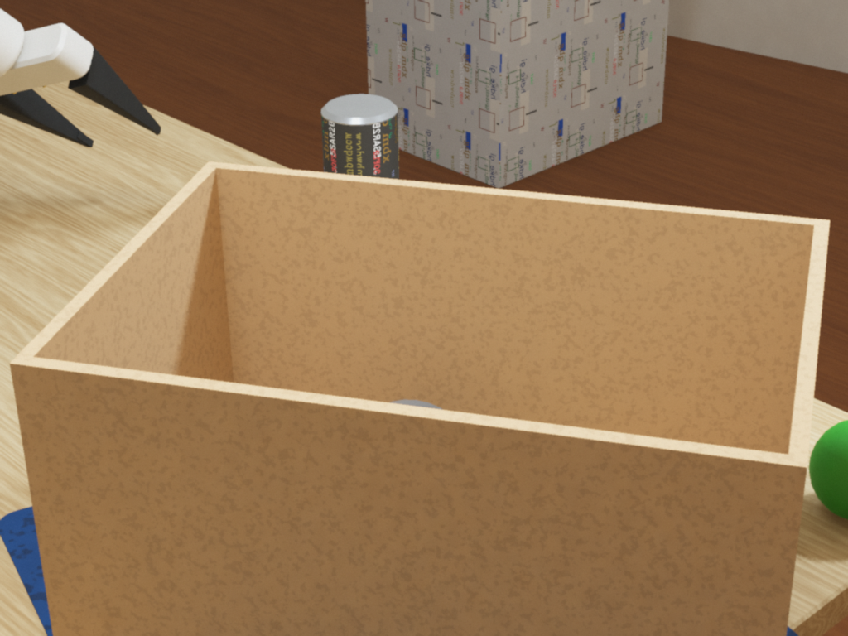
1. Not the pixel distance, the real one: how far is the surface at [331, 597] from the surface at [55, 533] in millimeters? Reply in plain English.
About 149 millimeters.
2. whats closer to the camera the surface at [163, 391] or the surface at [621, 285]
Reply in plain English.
The closer one is the surface at [163, 391].
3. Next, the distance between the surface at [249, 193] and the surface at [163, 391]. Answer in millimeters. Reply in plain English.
257 millimeters or so.
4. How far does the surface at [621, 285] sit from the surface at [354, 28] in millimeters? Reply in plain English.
Looks like 3251 millimeters.
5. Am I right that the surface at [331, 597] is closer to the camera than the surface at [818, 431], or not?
Yes
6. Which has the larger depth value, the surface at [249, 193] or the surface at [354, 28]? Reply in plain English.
The surface at [354, 28], it's more distant.
